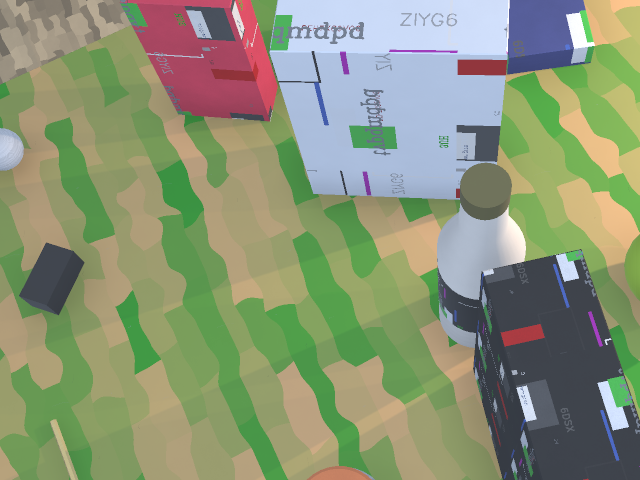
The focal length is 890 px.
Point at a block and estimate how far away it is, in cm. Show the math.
Position in the image: (52, 278)
Endpoints: (37, 307), (67, 249)
Size in pixels = √((67 − 37)² + (307 − 249)²) = 65 px
Physical size ≈ 5.6 cm
Distance = focal length × physical size / size in pixels = 890 × 5.6 / 65 = 76.7 cm
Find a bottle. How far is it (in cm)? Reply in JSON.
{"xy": [475, 247], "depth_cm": 57.0}
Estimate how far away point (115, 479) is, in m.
0.72
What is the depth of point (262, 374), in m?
0.74
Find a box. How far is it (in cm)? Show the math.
Position in the image: (392, 91)
Endpoints: (284, 100), (502, 100)
Size in pixels = 502 − 284 = 218 px
Physical size ≈ 15.7 cm
Distance = focal length × physical size / size in pixels = 890 × 15.7 / 218 = 64.1 cm
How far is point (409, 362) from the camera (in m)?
0.72
